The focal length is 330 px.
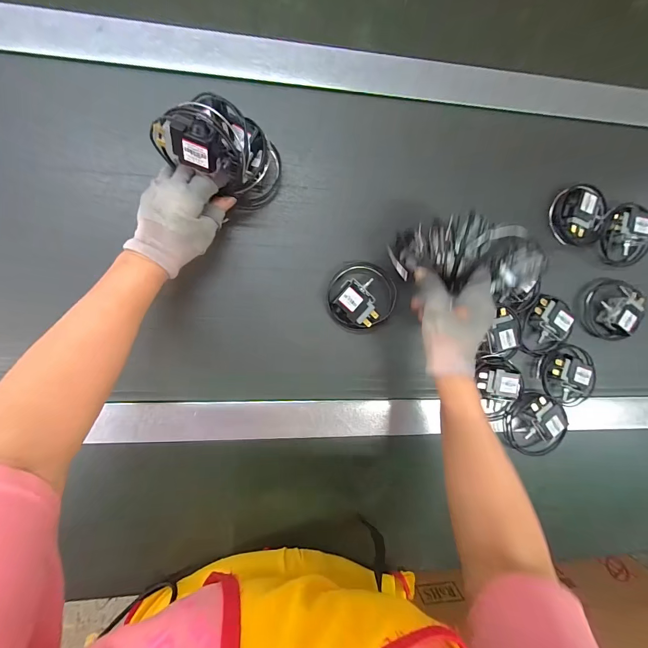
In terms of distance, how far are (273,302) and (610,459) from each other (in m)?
1.30

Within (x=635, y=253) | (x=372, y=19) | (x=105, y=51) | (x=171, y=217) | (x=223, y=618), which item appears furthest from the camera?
(x=635, y=253)

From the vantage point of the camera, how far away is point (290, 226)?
18.18 inches

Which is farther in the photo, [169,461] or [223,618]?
[169,461]

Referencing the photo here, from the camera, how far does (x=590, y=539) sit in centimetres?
126.1

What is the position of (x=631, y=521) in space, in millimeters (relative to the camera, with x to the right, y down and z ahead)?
(1040, 668, 1114)

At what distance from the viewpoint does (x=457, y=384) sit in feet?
1.06

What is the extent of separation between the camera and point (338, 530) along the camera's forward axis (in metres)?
0.41

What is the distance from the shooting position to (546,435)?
1.427ft

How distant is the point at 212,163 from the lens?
1.014 ft

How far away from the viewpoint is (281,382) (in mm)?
551

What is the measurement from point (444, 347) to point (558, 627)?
0.22m

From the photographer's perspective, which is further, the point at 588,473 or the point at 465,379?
the point at 588,473

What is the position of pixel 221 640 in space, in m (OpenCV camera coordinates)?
(-0.057, 0.174, 0.181)

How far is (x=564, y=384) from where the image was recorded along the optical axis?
17.59 inches

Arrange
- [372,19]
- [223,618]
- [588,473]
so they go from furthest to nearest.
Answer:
[588,473] → [372,19] → [223,618]

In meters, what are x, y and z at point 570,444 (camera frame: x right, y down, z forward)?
(0.942, 0.458, 1.256)

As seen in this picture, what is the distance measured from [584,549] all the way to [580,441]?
18.77 inches

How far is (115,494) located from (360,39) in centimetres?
66.4

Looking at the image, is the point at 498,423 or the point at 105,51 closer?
the point at 105,51

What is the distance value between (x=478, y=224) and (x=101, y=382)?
0.39m

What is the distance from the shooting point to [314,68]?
39.6 centimetres

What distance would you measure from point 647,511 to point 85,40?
67.63 inches
